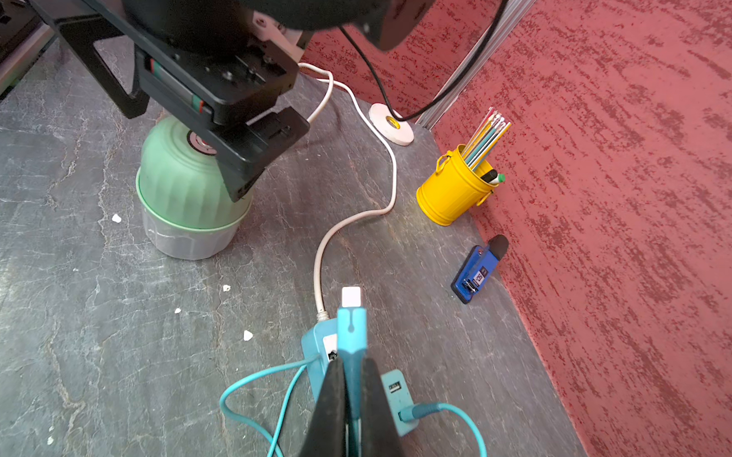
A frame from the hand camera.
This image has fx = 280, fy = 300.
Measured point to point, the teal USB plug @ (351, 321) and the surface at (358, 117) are 22.5 inches apart.
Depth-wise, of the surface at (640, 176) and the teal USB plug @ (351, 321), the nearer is the teal USB plug @ (351, 321).
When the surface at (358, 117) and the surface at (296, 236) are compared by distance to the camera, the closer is the surface at (296, 236).
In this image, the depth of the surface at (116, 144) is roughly 11.3 inches.
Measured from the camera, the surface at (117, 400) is 7.6 inches away.
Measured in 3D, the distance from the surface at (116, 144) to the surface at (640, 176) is 27.1 inches.
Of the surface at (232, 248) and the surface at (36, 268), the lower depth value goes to the surface at (36, 268).
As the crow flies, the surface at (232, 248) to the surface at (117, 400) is 5.7 inches.
